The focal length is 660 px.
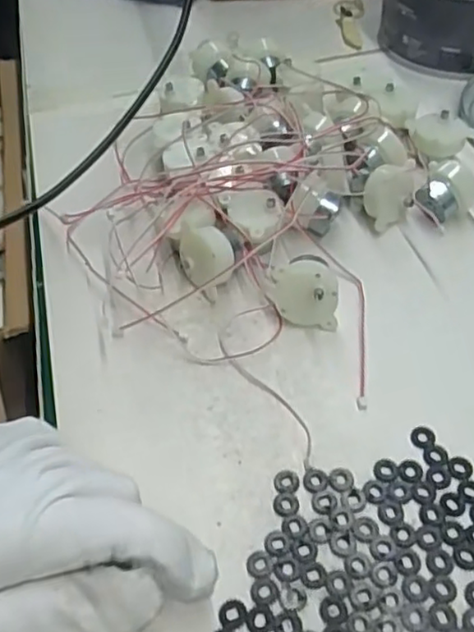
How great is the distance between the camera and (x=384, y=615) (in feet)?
0.813

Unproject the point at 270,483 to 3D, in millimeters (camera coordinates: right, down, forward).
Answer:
(15, 72, 285)

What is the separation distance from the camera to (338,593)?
25.4 cm

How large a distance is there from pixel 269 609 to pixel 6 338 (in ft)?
0.837

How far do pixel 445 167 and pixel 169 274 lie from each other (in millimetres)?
171

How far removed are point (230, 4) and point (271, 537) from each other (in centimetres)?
49.4

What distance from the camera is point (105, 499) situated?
0.756ft

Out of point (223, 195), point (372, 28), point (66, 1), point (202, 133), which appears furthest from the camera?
point (66, 1)

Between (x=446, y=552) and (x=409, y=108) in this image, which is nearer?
(x=446, y=552)

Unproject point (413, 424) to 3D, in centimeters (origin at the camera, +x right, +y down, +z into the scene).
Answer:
(8.0, 4.9, 29.8)

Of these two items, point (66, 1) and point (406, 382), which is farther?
point (66, 1)

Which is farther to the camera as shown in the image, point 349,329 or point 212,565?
point 349,329

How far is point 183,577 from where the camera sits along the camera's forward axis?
0.229 m

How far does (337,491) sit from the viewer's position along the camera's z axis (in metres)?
0.281

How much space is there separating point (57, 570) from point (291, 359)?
6.04 inches

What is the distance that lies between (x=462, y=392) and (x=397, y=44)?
0.317 m

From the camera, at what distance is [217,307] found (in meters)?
0.353

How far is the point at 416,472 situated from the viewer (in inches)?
11.20

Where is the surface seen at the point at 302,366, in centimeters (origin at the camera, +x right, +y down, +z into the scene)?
(3.3, 2.5, 32.7)

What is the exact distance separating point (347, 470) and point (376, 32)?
1.341ft

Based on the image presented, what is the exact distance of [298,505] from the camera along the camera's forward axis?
0.913ft

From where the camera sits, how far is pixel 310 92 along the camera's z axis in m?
0.436

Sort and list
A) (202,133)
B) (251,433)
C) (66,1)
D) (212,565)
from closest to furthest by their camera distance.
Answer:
(212,565), (251,433), (202,133), (66,1)
